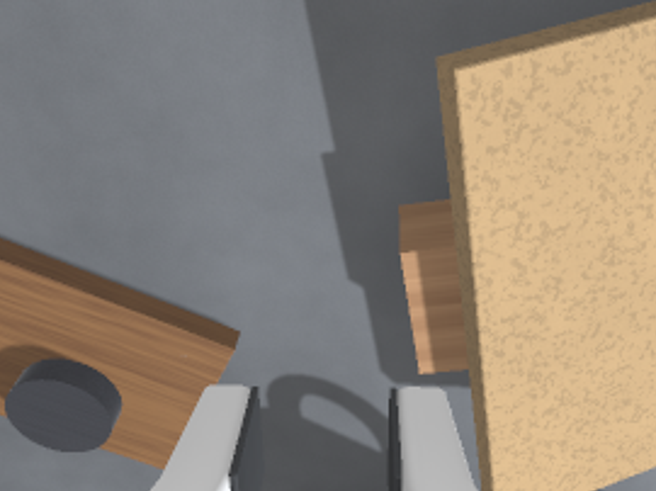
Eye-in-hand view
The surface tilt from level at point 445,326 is 0 degrees.
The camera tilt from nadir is 34 degrees.
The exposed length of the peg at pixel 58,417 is 0.4 inches.
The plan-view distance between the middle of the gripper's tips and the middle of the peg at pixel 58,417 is 5.8 inches.
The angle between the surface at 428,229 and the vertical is 0 degrees.
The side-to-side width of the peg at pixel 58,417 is 1.6 inches.
